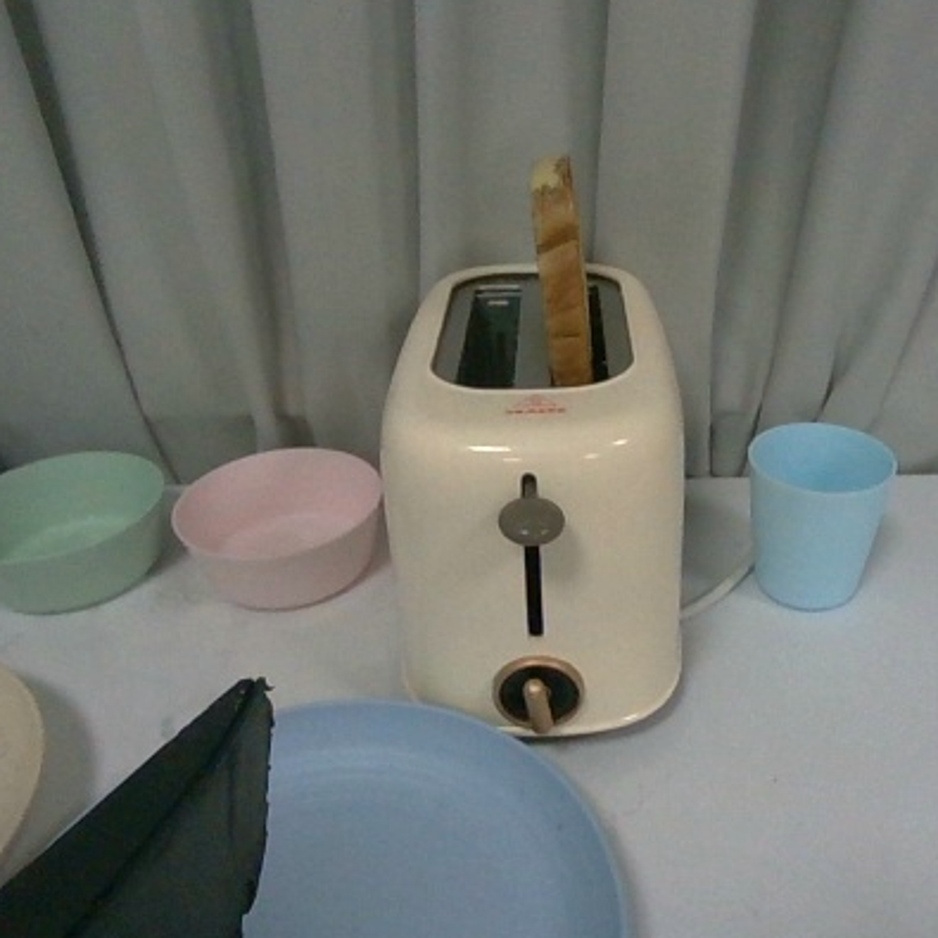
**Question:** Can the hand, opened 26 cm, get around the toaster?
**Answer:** Yes.

